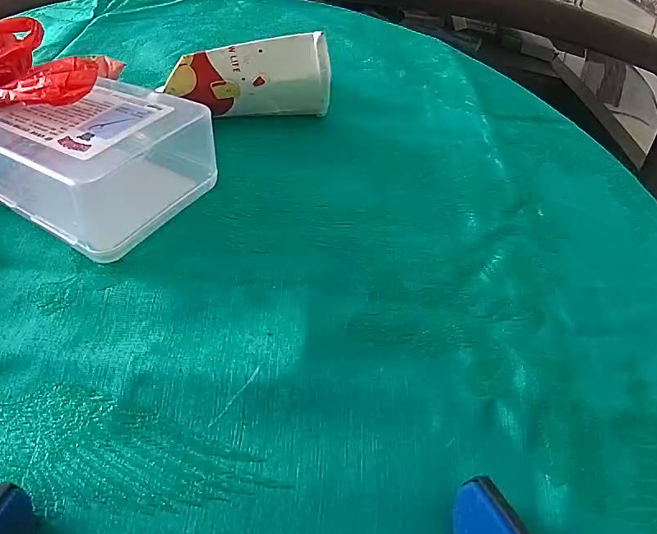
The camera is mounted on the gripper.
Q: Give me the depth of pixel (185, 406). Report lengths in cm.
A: 11.7 cm
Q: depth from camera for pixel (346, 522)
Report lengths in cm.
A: 10.2 cm
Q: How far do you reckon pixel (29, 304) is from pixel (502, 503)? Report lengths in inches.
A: 5.5 in
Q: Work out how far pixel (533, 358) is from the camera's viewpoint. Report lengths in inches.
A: 5.6 in
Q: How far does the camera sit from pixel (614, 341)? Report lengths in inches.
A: 6.0 in
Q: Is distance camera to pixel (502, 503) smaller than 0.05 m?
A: No
